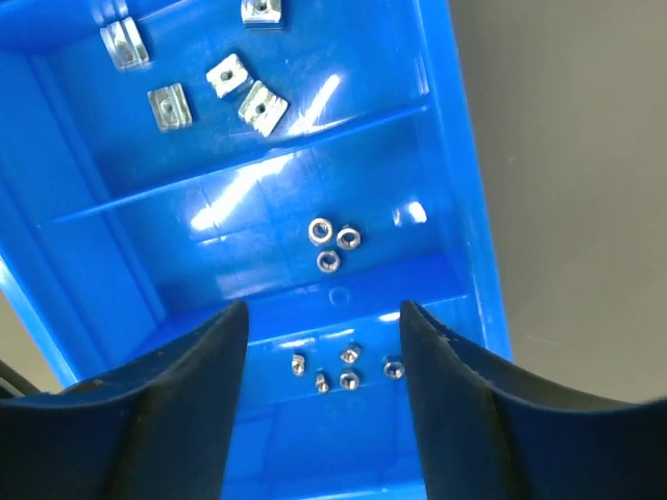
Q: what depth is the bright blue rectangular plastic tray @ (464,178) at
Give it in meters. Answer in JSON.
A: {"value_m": 0.159}
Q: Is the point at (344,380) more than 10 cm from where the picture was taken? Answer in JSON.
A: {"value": true}
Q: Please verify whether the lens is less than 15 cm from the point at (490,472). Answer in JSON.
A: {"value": true}
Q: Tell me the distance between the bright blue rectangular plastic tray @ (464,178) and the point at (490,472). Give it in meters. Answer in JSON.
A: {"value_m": 0.114}
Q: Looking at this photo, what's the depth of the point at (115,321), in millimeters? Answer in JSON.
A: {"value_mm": 229}
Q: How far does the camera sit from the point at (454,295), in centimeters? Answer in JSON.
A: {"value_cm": 19.2}
